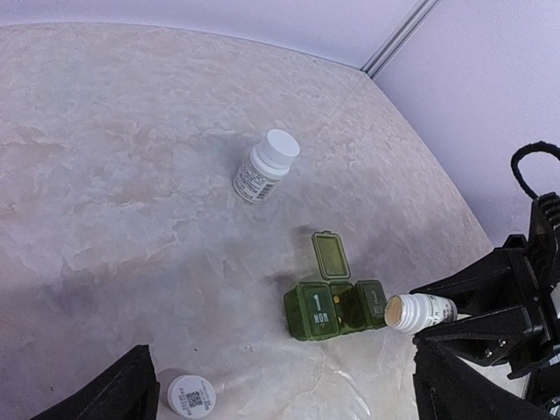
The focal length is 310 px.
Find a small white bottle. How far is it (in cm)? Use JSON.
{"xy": [269, 161], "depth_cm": 22.6}
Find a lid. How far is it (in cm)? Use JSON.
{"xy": [191, 395], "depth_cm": 14.2}
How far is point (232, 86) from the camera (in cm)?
34.7
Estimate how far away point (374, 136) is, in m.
0.469
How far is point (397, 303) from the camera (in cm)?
18.3
